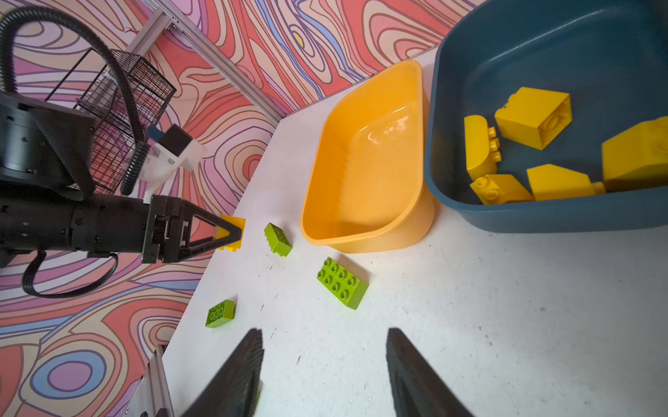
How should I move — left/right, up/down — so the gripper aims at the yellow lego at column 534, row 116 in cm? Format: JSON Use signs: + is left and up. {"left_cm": -18.5, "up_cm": 6.3}
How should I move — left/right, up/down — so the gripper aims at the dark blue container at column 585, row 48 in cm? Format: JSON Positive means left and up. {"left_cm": -25.8, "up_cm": 11.4}
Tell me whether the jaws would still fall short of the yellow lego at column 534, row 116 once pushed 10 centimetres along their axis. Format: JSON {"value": true}
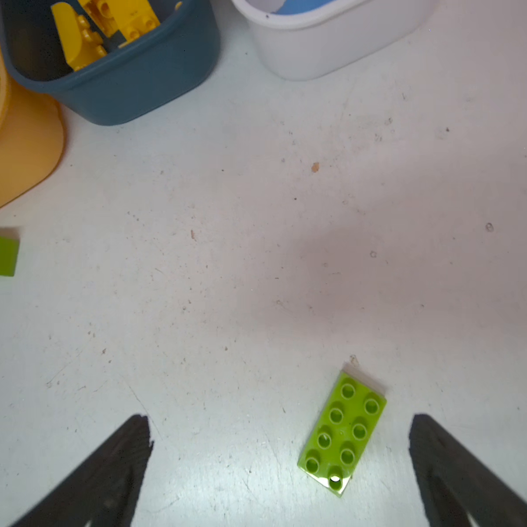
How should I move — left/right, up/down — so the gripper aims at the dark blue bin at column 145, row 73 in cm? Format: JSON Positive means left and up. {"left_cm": 9.4, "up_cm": 10.6}
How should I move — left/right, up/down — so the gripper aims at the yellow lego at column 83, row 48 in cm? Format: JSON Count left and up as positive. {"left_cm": 16.0, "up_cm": 12.7}
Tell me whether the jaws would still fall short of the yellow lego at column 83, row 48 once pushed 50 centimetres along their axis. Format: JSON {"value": false}
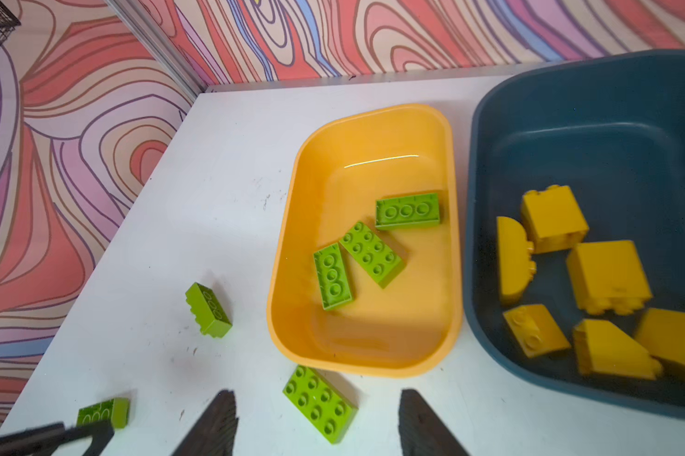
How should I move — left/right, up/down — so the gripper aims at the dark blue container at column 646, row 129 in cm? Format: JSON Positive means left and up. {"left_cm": -29.4, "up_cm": 3.9}
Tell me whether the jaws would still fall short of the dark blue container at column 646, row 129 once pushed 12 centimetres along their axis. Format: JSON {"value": true}
